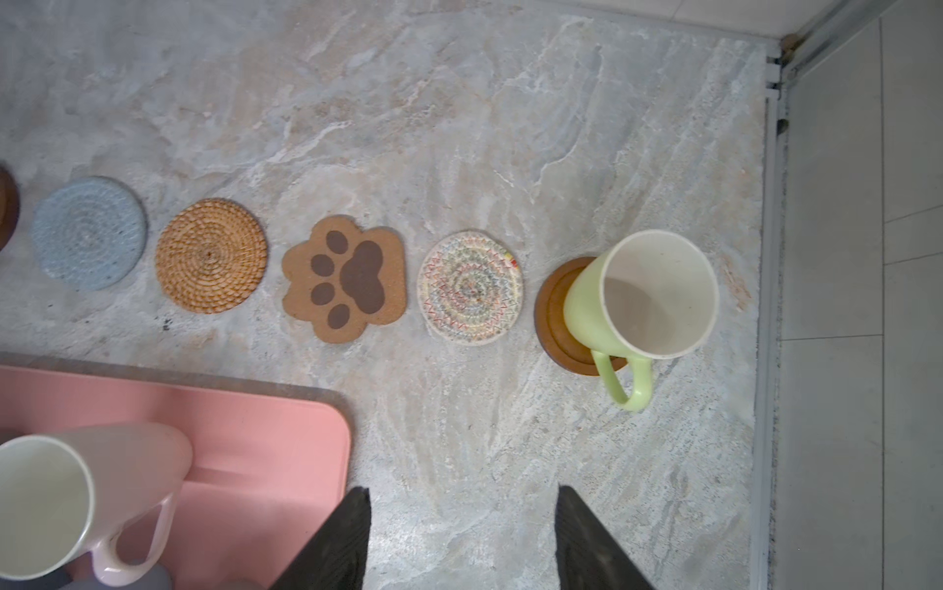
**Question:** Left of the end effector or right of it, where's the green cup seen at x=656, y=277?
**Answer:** The green cup seen at x=656, y=277? right.

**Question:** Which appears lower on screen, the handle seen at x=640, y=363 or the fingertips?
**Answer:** The fingertips are lower in the picture.

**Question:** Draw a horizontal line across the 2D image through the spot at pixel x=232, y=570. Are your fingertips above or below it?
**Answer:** In the 2D image, the fingertips are above the spot at pixel x=232, y=570.

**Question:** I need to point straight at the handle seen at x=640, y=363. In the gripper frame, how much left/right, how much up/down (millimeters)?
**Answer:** Move the gripper 128 millimeters right and 47 millimeters down.

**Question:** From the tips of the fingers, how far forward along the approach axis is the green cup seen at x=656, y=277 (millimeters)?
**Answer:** It's 189 millimeters.

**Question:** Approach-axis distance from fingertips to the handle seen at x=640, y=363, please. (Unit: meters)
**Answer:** Still 0.133 meters.

